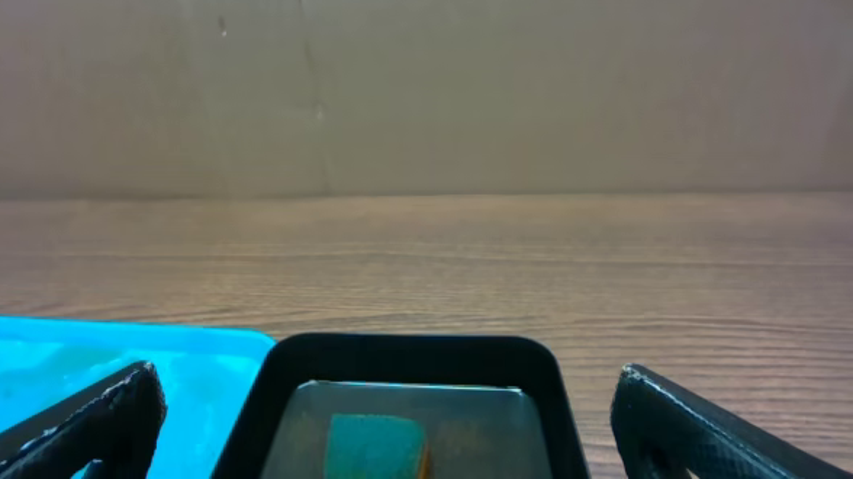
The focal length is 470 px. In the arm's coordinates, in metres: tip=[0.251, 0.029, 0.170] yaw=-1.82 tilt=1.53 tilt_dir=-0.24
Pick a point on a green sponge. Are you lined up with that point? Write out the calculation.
Green sponge: pixel (377, 443)
Going straight down, the gripper lands: below the picture
Error right in the picture ≈ -0.015 m
Error up in the picture ≈ 0.104 m
Picture right, in the arm's axes = (cos(yaw), sin(yaw)) = (cos(-1.82), sin(-1.82)) = (-0.247, -0.969)
Picture up, in the arm's axes = (-sin(yaw), cos(yaw)) = (0.969, -0.247)
Move = error right × picture right + error up × picture up = -0.015 × (-0.247, -0.969) + 0.104 × (0.969, -0.247) = (0.104, -0.011) m
New position = tip + move = (0.251, 0.029) + (0.104, -0.011) = (0.355, 0.018) m
Distance to move = √(0.104² + (-0.011)²) = 0.105 m
Lined up (within 0.02 m)? 0.105 ≥ 0.02, so no
